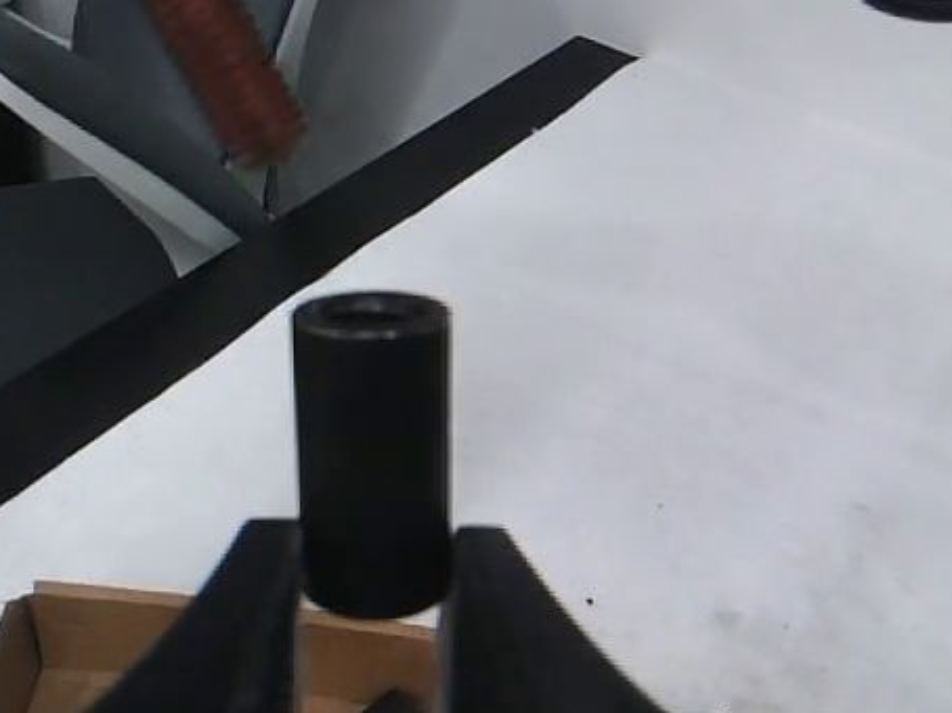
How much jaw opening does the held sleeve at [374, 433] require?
1.7 cm
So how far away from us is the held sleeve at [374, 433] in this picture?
11.1 cm
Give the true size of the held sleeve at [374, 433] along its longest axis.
3.7 cm
